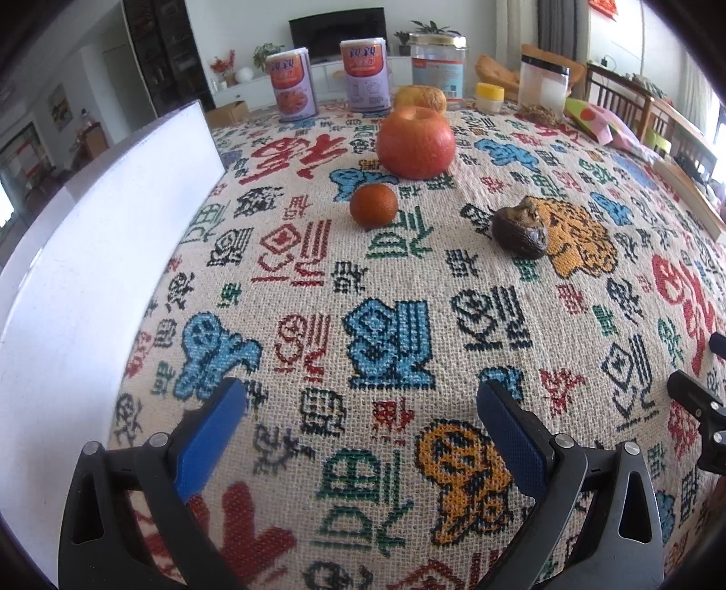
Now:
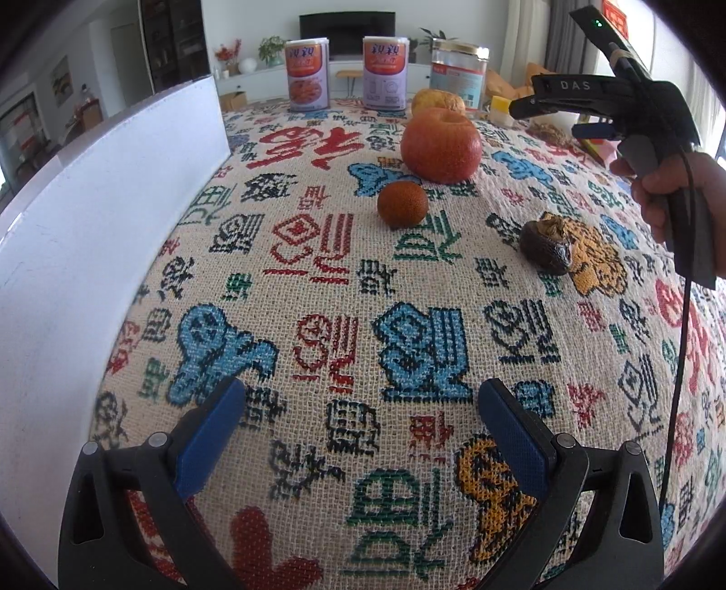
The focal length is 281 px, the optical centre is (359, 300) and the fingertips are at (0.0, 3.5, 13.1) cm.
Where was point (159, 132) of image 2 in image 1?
[153, 164]
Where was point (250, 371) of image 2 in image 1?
[239, 366]
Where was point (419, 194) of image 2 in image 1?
[386, 195]
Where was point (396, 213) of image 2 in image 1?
[366, 215]
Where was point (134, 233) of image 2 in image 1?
[139, 255]
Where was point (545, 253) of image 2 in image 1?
[516, 239]
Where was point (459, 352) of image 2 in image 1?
[423, 342]
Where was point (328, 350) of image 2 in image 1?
[303, 345]
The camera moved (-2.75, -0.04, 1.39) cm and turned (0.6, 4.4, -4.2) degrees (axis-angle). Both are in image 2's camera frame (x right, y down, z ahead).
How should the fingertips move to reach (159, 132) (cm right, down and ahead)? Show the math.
Same point in image 1: (153, 164)
Lens distortion: too large to triangulate
Depth by eye ≈ 13.9 cm
Right of the camera ≈ -14.7 cm
Down from the camera ≈ -12.4 cm
Offset = (right, down, depth) - fingertips = (-14.7, -12.4, 13.9) - (0.0, 3.5, 13.1) = (-14.7, -15.9, 0.8) cm
Would closing now pinch that exact spot? no
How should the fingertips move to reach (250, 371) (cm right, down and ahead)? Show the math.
Same point in image 1: (239, 366)
Lens distortion: too large to triangulate
Depth by eye ≈ 11.8 cm
Right of the camera ≈ -5.0 cm
Down from the camera ≈ 3.2 cm
Offset = (right, down, depth) - fingertips = (-5.0, 3.2, 11.8) - (0.0, 3.5, 13.1) = (-5.0, -0.3, -1.3) cm
Would closing now pinch that exact spot? maybe
